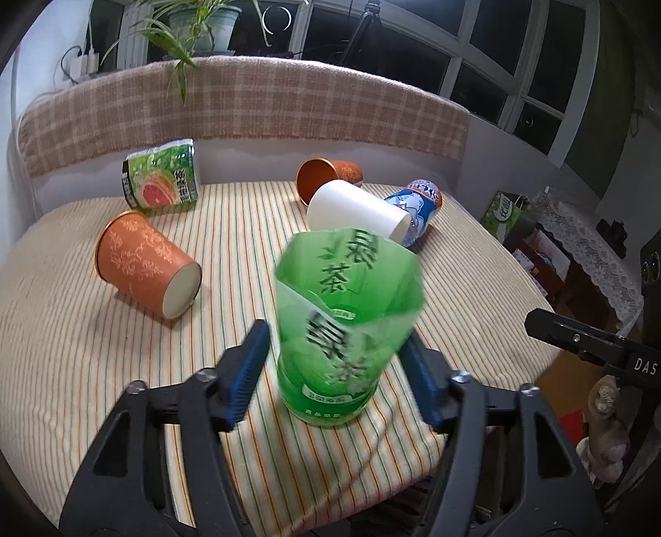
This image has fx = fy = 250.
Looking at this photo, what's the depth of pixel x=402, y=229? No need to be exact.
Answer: 24 centimetres
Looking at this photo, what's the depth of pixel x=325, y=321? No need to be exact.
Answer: 8 centimetres
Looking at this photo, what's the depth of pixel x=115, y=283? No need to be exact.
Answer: 15 centimetres
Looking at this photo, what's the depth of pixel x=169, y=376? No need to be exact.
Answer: 14 centimetres
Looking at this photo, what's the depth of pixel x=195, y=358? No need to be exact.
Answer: 16 centimetres
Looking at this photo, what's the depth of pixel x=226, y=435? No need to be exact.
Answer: 13 centimetres
